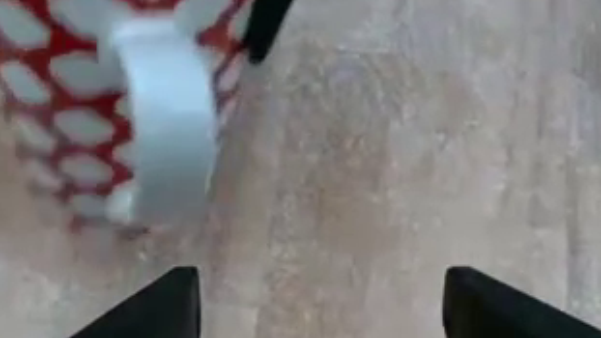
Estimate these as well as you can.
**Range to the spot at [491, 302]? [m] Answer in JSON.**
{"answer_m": 0.090}

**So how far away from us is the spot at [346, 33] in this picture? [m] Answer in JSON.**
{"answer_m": 0.289}

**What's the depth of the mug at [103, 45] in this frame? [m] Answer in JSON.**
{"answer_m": 0.136}

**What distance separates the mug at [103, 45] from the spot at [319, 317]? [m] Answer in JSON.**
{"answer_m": 0.150}

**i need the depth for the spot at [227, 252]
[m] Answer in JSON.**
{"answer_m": 0.250}

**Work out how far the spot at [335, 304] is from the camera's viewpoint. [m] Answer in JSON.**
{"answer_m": 0.251}

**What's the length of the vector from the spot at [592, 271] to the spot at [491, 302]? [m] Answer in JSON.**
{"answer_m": 0.207}

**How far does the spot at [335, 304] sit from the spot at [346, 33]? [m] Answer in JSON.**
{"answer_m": 0.122}

